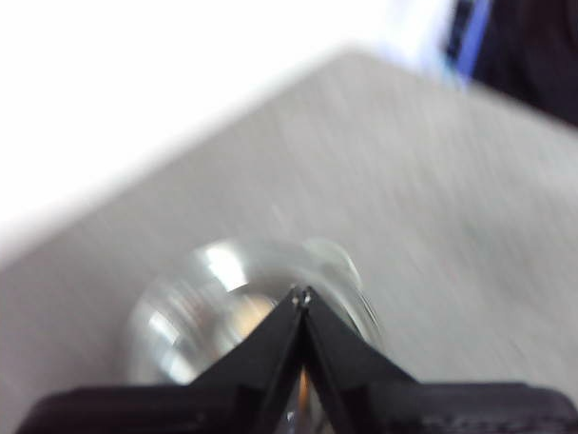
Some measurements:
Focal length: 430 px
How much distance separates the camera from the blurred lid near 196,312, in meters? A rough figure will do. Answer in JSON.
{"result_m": 0.46}
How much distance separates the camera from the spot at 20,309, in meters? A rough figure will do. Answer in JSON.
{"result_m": 0.60}
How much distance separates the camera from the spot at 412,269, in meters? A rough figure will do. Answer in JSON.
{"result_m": 0.63}
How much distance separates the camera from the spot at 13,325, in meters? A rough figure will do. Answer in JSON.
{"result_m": 0.59}
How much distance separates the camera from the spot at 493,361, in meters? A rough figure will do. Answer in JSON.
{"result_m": 0.54}
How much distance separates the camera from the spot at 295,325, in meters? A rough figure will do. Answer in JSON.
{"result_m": 0.11}
